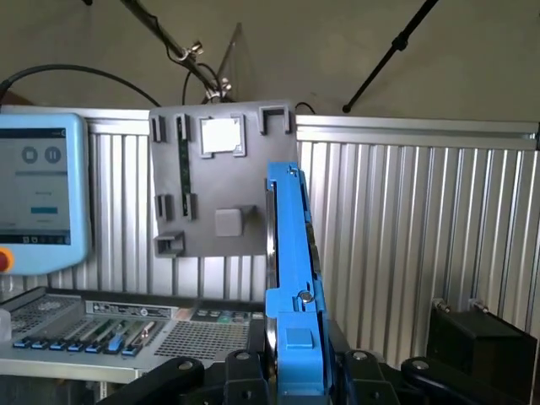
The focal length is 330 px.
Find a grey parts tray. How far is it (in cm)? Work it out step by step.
Location: (213, 151)
Opposite edges: (222, 104), (227, 255)
Span in pixels = √((227 - 222)² + (255 - 104)²) = 151 px
Physical span ≈ 21.5 cm
Depth = focal length · physical span / span in pixels = 330 · 21.5 / 151 = 47.0 cm
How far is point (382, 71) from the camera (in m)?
1.25
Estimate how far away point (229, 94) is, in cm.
94.3
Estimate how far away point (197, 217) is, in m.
0.48
